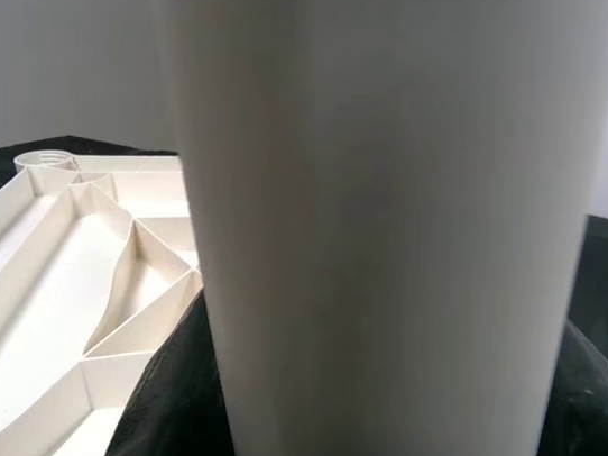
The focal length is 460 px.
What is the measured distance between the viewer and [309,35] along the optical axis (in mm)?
46

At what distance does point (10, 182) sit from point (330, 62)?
404mm

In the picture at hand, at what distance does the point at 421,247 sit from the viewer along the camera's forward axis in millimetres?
53

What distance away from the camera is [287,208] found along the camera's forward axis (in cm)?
5.3

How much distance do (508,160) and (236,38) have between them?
0.108 ft

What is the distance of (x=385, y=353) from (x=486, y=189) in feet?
0.077

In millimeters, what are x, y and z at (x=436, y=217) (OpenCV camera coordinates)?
(15, -1, 52)

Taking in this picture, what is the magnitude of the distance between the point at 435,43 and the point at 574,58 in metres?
0.016

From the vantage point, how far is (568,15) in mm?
46

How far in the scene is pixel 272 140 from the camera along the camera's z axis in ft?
0.166

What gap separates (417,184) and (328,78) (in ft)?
0.050

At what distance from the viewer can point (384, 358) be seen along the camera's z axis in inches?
2.27

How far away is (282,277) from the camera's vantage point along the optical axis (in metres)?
0.056

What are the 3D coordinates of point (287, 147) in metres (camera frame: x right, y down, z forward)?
(-0.002, -0.009, 0.051)

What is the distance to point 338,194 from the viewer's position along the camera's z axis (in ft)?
0.168

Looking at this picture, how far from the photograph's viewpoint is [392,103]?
1.88 inches

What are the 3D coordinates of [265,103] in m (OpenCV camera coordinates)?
(-0.004, -0.014, 0.050)
